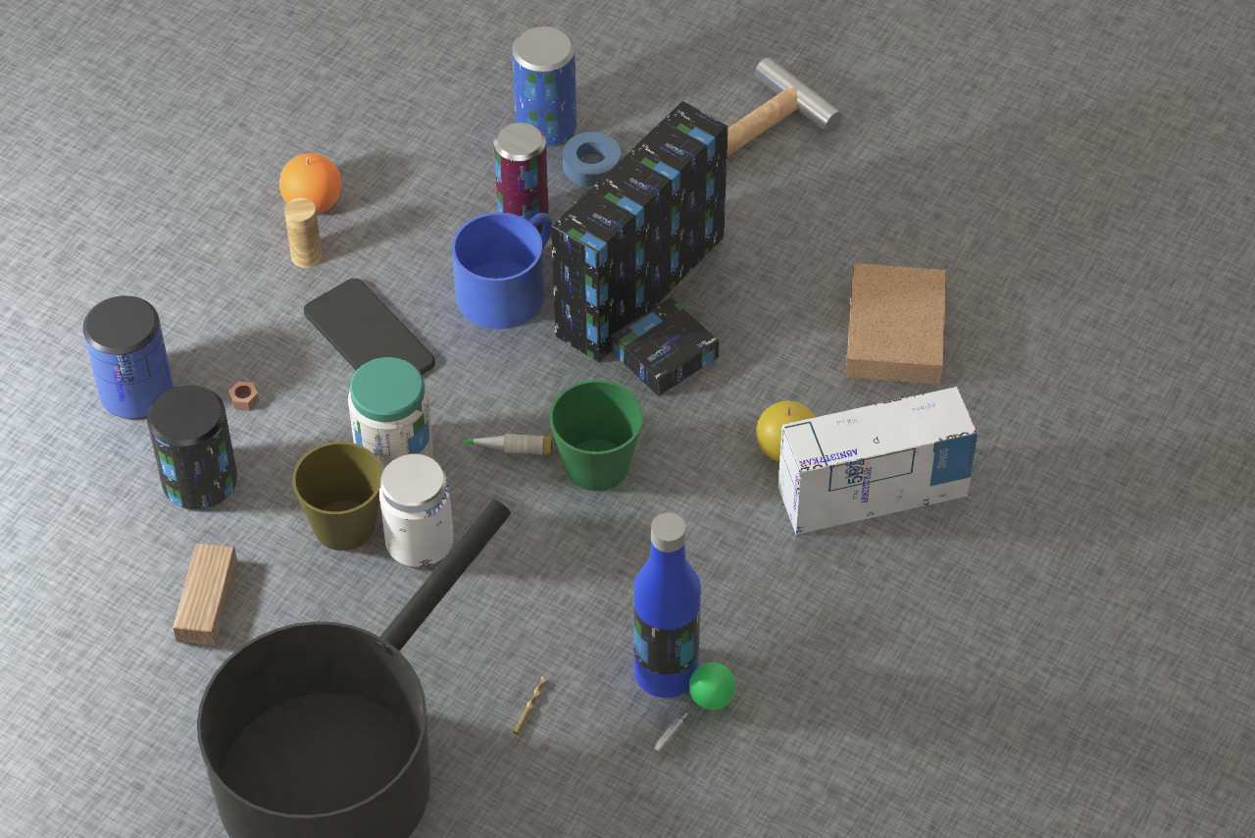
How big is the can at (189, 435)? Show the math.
True size ≈ 12.4 cm
Opposite edges: (180, 386), (204, 507)
Size in the image = sqrt((204 - 180)^2 + (507 - 386)^2) = 123 px
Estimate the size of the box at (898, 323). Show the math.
True size ≈ 9.5 cm
Opposite edges: (850, 320), (943, 327)
Size in the image = sqrt((943 - 850)^2 + (327 - 320)^2) = 93 px
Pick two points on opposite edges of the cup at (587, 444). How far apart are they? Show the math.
True size ≈ 10.5 cm
Opposite edges: (576, 484), (606, 380)
Size in the image = sqrt((606 - 576)^2 + (484 - 380)^2) = 108 px
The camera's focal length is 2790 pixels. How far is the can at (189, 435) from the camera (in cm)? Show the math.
Depth = focal length * true size / size in the image = 2790 * 12.4 / 123 = 281.3 cm
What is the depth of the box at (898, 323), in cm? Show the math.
Depth = focal length * true size / size in the image = 2790 * 9.5 / 93 = 285.0 cm
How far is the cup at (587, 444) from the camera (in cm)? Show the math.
Depth = focal length * true size / size in the image = 2790 * 10.5 / 108 = 271.2 cm
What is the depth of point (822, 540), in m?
2.69
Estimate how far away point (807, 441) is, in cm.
263.5
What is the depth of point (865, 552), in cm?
268.0
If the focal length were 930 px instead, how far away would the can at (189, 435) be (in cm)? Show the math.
Depth = focal length * true size / size in the image = 930 * 12.4 / 123 = 93.8 cm
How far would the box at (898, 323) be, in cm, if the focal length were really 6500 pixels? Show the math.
Depth = focal length * true size / size in the image = 6500 * 9.5 / 93 = 664.0 cm
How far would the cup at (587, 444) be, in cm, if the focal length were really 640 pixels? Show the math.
Depth = focal length * true size / size in the image = 640 * 10.5 / 108 = 62.2 cm
